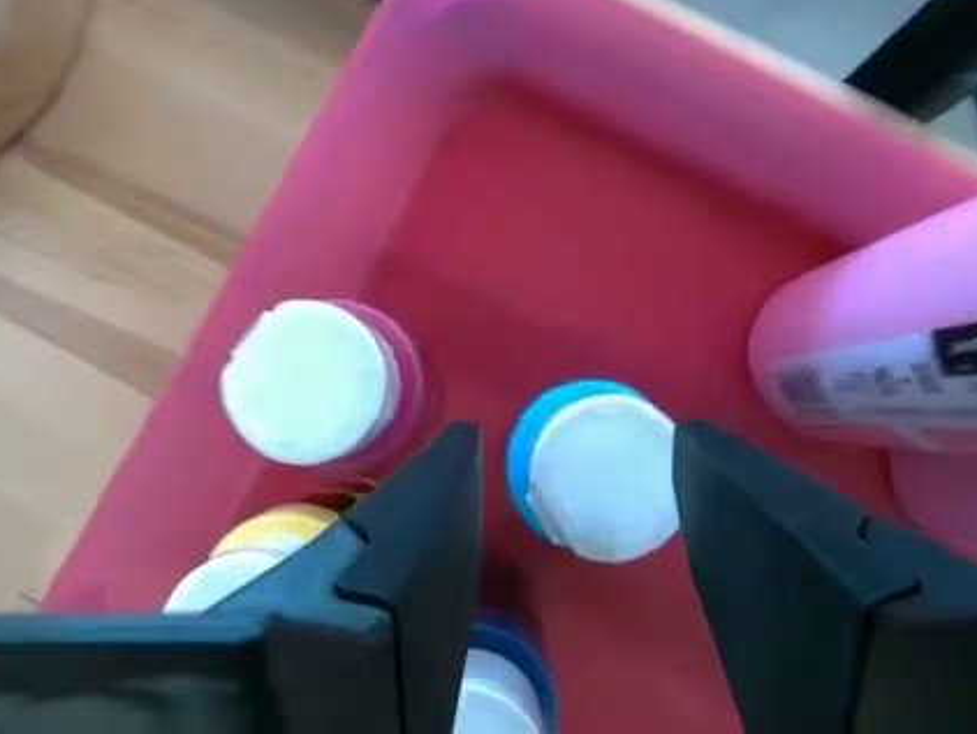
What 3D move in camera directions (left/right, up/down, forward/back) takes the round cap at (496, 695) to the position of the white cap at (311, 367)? 0.031 metres left; 0.051 metres up; 0.006 metres forward
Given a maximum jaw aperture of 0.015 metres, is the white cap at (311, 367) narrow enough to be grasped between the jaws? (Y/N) N
